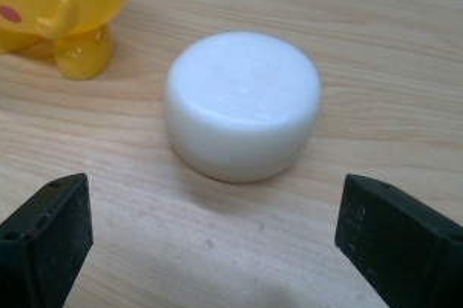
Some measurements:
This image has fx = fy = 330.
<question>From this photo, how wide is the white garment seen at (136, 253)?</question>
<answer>not in the image</answer>
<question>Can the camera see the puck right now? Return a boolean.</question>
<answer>true</answer>
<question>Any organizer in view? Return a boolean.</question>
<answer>false</answer>
